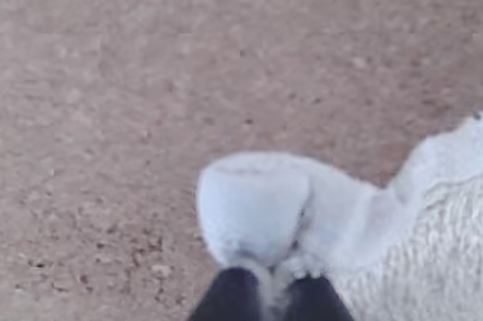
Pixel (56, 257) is 0 millimetres above the table.
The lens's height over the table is 123 millimetres.
